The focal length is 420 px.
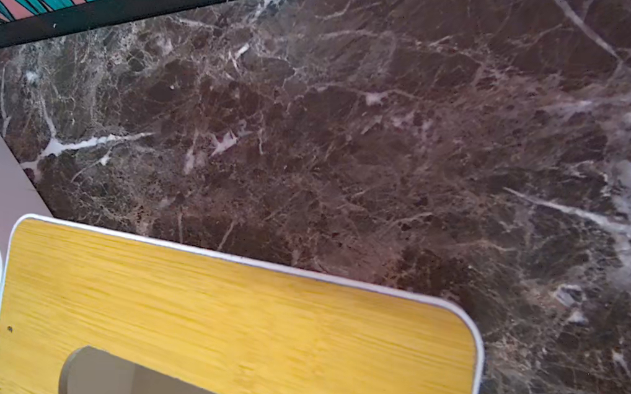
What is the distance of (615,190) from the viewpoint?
19.2cm

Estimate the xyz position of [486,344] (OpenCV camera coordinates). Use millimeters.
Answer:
(81, 66, 196)

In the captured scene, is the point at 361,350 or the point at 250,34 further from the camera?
the point at 250,34

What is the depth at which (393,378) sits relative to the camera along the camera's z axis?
0.12 metres

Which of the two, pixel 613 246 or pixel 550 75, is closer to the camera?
pixel 613 246

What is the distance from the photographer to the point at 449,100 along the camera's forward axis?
0.22 m

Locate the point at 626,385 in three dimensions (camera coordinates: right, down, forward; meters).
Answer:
(0.131, 0.075, 0.176)

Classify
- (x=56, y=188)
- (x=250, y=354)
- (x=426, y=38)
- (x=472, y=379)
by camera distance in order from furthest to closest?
(x=56, y=188)
(x=426, y=38)
(x=250, y=354)
(x=472, y=379)

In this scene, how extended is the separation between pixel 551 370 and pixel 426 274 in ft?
0.22

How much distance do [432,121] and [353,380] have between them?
14.2 centimetres

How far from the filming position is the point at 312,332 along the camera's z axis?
0.13m

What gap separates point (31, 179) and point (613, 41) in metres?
0.39

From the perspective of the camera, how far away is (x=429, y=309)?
119 millimetres

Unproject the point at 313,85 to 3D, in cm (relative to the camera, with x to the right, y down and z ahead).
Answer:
(-0.2, -5.8, 25.1)

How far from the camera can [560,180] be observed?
0.20m

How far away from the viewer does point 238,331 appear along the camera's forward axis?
0.14 metres

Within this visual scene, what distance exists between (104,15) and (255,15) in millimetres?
151

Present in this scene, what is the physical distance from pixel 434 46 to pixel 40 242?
0.692 ft

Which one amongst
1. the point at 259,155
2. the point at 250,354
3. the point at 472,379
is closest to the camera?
the point at 472,379

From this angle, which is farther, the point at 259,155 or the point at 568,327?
the point at 259,155

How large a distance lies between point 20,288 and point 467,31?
0.24 metres

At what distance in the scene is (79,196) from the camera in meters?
0.31

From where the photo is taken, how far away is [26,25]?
38.2cm
